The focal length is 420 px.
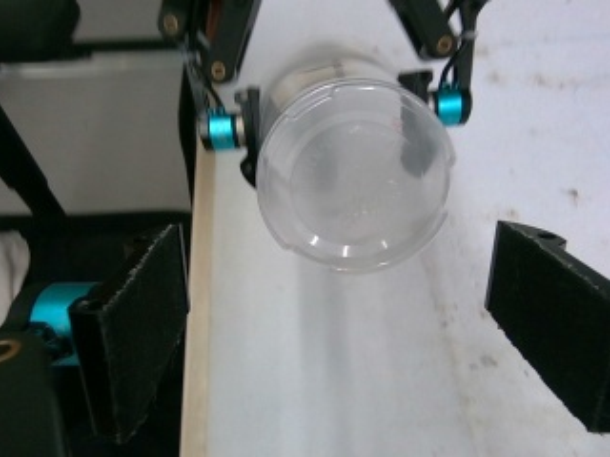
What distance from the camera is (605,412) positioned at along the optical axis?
7.0cm

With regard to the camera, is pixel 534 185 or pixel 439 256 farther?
pixel 534 185

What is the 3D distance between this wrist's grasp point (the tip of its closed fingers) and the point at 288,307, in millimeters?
155

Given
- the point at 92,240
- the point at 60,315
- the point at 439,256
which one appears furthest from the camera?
the point at 92,240

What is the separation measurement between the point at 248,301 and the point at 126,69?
4.102 feet

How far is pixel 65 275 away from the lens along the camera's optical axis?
409mm

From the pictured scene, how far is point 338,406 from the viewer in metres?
0.230

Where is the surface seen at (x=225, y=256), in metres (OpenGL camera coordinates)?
(-0.054, -0.019, -0.281)

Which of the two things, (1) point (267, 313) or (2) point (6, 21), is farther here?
(2) point (6, 21)

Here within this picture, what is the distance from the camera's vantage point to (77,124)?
3.777 feet

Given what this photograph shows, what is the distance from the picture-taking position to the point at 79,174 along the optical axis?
42.00 inches

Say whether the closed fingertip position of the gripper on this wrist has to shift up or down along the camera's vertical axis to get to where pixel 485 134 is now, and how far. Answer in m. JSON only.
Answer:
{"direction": "up", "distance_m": 0.081}

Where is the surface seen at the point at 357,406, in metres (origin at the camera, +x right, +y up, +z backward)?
(0.029, -0.099, -0.230)

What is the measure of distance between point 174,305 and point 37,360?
3.7 cm

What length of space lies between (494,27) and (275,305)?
0.348m

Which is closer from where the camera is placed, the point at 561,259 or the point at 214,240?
the point at 561,259

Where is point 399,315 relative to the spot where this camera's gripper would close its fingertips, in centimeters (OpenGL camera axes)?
(5.2, -4.7, -14.4)

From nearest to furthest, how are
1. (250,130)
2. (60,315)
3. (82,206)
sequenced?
(60,315), (250,130), (82,206)

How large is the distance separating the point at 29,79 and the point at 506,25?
137.9 cm

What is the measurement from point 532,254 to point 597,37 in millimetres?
422

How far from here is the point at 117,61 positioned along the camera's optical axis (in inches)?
50.61

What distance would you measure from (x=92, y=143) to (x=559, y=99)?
1112 millimetres

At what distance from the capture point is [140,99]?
1197 mm

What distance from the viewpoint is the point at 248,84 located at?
37.0cm

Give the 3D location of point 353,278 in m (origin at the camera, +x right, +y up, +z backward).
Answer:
(0.031, -0.033, -0.270)

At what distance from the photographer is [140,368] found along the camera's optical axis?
75 mm

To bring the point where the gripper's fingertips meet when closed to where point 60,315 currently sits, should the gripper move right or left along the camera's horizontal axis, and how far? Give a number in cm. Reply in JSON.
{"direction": "left", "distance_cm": 4.8}
